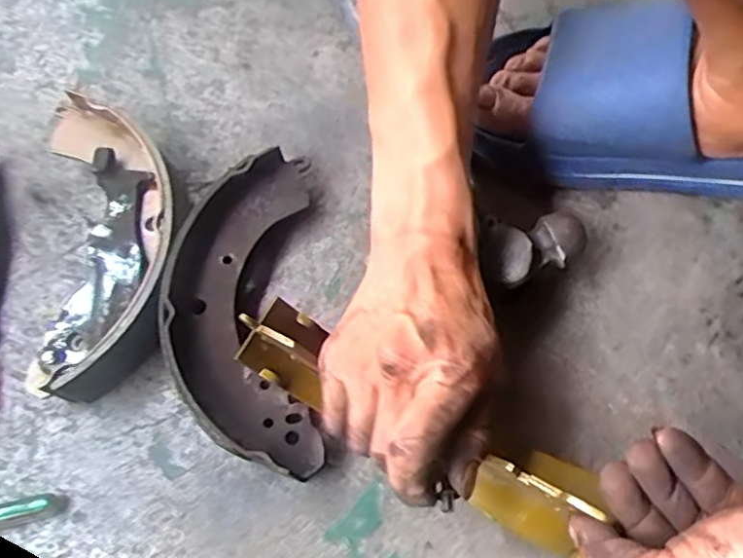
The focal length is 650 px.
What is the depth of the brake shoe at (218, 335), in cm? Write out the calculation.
Edge pixels: (264, 149), (283, 475)
Physical size parallel to the image plane ≈ 20.3 cm
Size in the image = √((283 - 264)² + (475 - 149)²) = 327 px
Distance = focal length · physical size / size in the image = 650 · 20.3 / 327 = 40.4 cm
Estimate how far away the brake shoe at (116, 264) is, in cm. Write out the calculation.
Edge pixels: (109, 107), (79, 401)
Physical size parallel to the image plane ≈ 19.4 cm
Size in the image = √((109 - 79)² + (401 - 107)²) = 296 px
Distance = focal length · physical size / size in the image = 650 · 19.4 / 296 = 42.6 cm
